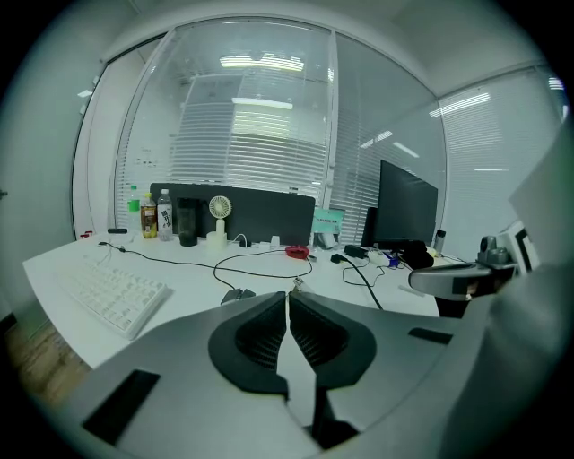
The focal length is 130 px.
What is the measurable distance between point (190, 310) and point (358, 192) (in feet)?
2.700

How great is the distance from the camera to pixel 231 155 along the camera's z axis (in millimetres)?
575

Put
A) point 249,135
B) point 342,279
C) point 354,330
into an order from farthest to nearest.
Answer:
point 249,135
point 342,279
point 354,330

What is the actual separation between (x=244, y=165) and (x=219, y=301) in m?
0.571

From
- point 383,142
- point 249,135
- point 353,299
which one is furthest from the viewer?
point 383,142

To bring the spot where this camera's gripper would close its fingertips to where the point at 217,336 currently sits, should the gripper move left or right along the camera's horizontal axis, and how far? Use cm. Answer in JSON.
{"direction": "left", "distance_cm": 3.6}

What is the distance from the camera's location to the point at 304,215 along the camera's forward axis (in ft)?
1.970

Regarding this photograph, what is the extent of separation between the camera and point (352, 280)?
398 mm

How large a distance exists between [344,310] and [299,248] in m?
0.516

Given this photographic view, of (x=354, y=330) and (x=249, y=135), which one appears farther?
(x=249, y=135)

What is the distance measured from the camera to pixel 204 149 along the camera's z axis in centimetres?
55.1

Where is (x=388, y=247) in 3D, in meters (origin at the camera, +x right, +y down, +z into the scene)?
(0.617, 0.120, 0.701)

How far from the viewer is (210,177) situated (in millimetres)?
581

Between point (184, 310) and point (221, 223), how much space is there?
37.1 cm

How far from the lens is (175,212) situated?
0.507 metres

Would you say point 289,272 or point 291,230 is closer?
point 289,272

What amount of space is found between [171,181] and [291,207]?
62.7 cm

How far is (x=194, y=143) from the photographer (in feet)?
1.758

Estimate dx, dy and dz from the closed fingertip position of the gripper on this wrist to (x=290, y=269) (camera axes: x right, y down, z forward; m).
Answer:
(0.004, 0.084, 0.327)

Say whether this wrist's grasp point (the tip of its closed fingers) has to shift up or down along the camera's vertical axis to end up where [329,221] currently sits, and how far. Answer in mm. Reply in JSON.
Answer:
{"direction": "up", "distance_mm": 84}

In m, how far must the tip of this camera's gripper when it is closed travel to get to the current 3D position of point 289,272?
0.321

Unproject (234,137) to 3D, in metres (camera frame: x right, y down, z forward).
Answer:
(-0.251, -0.438, 0.560)

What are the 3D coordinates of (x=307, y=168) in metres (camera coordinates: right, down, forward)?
(0.101, -0.291, 0.628)

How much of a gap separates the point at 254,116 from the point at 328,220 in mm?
634

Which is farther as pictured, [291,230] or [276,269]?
[291,230]

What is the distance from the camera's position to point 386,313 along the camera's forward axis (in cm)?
5.4

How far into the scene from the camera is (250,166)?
0.596m
